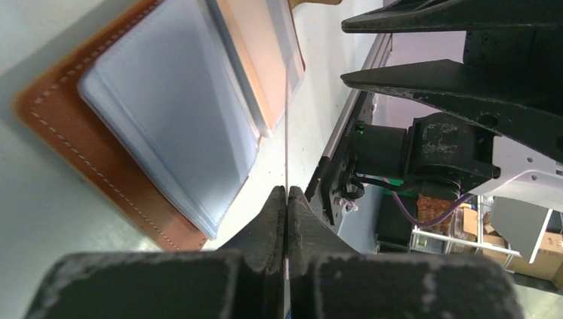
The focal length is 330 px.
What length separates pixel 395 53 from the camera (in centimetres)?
62.6

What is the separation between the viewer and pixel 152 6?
4.33 inches

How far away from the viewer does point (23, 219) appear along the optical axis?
0.09 m

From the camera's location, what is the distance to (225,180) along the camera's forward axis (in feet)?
0.53

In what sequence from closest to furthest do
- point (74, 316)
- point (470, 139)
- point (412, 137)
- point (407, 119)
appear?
point (74, 316)
point (470, 139)
point (412, 137)
point (407, 119)

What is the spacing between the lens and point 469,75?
6.79 inches

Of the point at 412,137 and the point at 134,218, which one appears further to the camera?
the point at 412,137

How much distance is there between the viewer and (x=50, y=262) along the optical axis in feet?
0.33

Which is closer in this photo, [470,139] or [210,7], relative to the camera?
[210,7]

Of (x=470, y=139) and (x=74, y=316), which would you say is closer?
(x=74, y=316)

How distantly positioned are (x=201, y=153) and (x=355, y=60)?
0.31m

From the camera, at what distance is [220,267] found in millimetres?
33

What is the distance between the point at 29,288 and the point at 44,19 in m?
0.08

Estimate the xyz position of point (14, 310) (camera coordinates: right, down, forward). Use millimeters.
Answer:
(-75, 42, 94)

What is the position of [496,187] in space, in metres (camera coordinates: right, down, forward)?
(0.216, 0.028, 0.318)

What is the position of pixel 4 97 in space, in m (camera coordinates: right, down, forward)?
(-0.070, -0.016, 0.083)

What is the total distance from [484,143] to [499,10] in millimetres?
233

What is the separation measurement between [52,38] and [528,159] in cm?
39.1

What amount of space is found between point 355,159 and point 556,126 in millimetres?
251

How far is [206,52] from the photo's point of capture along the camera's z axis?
13.4cm

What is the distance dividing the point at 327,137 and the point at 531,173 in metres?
0.21

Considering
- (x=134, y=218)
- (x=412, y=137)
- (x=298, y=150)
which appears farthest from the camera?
(x=412, y=137)

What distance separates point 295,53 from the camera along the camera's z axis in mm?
205
